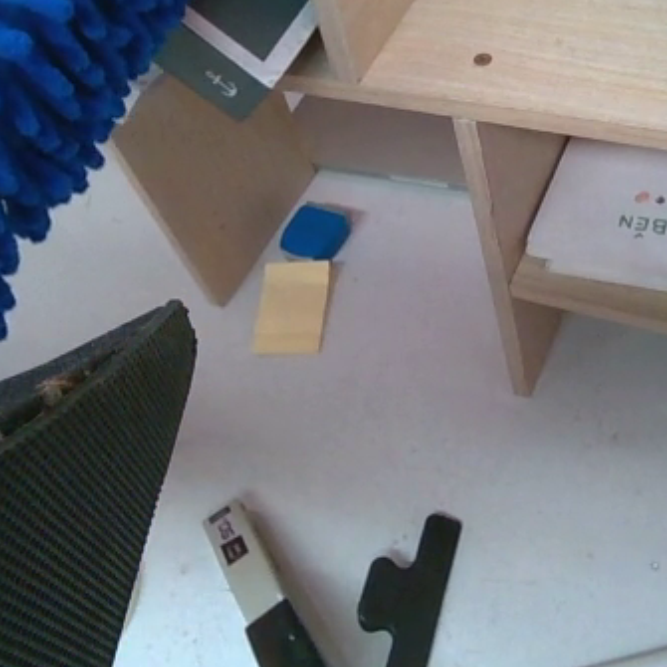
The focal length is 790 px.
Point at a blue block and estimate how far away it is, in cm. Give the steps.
Location: (313, 231)
Edges: (282, 229), (350, 235)
Apparent span = √((350 - 282)² + (235 - 229)²) = 68 px
Actual span ≈ 5.3 cm
Depth = focal length × actual span / apparent span = 790 × 5.3 / 68 = 61.6 cm
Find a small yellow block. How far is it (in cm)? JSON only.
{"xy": [291, 307], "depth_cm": 58.4}
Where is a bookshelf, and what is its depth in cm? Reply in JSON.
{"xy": [650, 8], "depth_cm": 34.3}
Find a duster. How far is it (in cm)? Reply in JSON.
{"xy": [12, 88], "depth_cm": 20.8}
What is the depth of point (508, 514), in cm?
46.2
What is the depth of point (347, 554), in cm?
46.2
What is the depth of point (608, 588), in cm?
42.5
